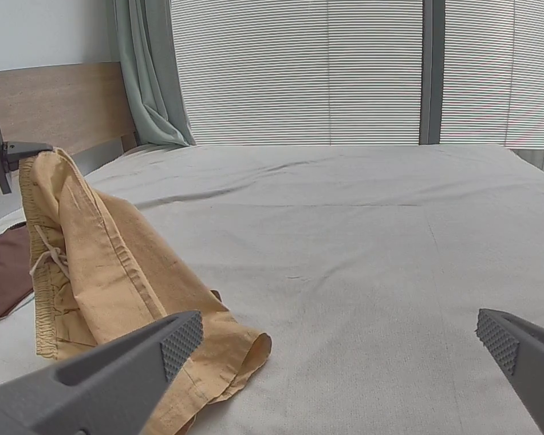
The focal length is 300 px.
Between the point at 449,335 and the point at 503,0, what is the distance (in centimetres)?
154.4

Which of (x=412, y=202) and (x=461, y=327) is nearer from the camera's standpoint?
(x=461, y=327)

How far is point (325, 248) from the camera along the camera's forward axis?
2.035ft

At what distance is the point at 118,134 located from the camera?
4.926ft

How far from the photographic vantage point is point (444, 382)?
0.310m

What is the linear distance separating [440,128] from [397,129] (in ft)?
0.754

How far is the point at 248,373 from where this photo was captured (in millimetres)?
378

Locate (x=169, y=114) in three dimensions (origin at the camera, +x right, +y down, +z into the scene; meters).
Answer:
(-0.556, -0.520, 1.506)

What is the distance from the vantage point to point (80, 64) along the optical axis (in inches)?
46.96

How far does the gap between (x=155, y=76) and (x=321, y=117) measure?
88.9 centimetres

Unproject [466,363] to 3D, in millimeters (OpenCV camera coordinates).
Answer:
(240, 203, 321)

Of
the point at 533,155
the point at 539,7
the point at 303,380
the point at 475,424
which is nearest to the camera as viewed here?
the point at 475,424

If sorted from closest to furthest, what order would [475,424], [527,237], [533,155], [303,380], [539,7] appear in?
[475,424] < [303,380] < [527,237] < [539,7] < [533,155]

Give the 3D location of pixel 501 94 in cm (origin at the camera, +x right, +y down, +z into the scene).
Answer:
(112.0, -58.5, 109.2)

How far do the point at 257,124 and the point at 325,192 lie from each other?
2.610 feet

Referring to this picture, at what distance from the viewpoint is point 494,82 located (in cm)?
107.9

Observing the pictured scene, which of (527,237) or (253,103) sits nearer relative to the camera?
(527,237)

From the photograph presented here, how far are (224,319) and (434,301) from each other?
0.323m

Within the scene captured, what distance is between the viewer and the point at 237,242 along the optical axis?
68.8 cm

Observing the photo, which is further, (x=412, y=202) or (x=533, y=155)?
(x=533, y=155)

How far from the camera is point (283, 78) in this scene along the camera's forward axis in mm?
1391

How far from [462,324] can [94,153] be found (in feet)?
5.333

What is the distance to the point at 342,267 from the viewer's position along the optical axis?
55.6cm
